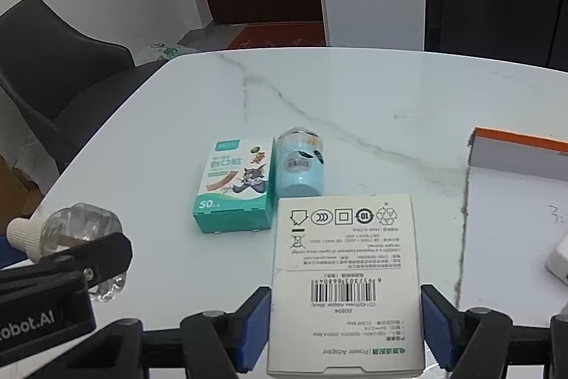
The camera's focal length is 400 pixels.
Q1. 1 in of clearance, enough for the white power adapter box near (345,298)? Answer in JSON.
A1. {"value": false}

